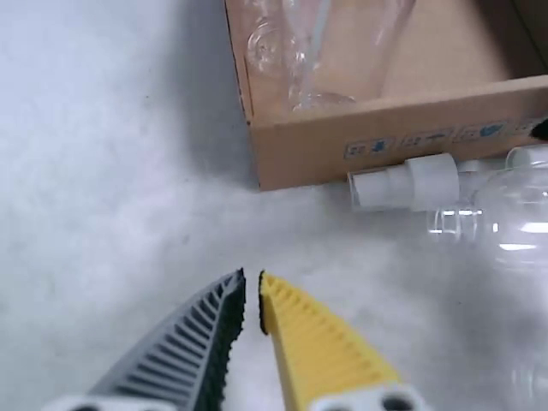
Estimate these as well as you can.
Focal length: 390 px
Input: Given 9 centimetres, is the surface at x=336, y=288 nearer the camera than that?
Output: No.
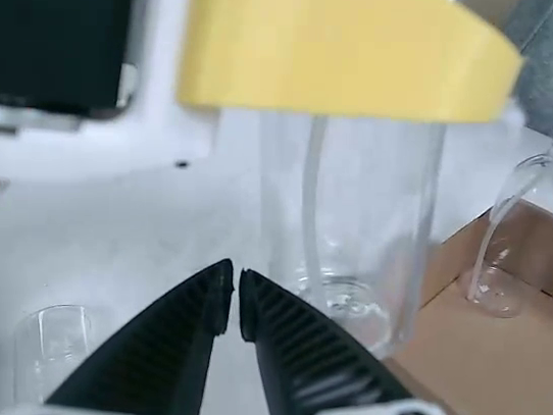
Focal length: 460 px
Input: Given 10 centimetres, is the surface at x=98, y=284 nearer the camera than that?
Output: No.
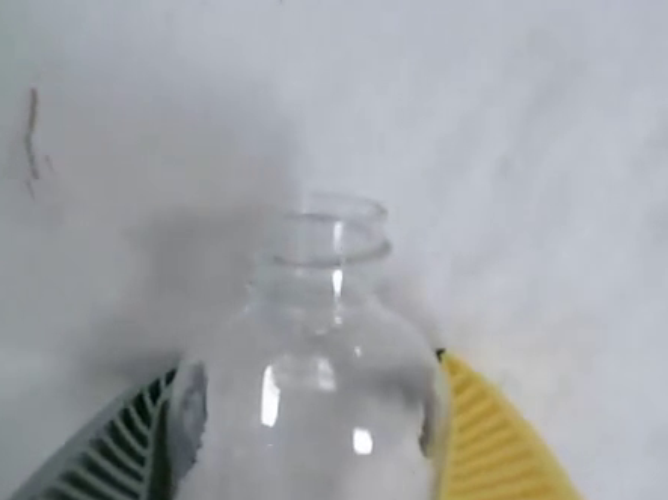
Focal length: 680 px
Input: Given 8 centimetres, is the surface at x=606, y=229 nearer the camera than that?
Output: No.
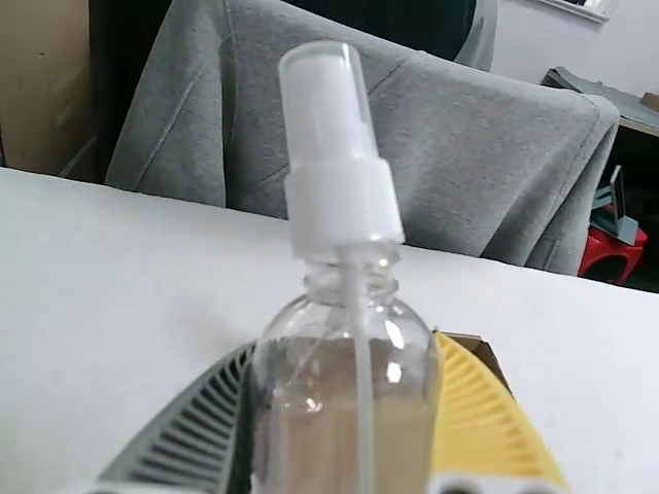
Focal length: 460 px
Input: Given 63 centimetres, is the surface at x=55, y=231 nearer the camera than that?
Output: Yes.
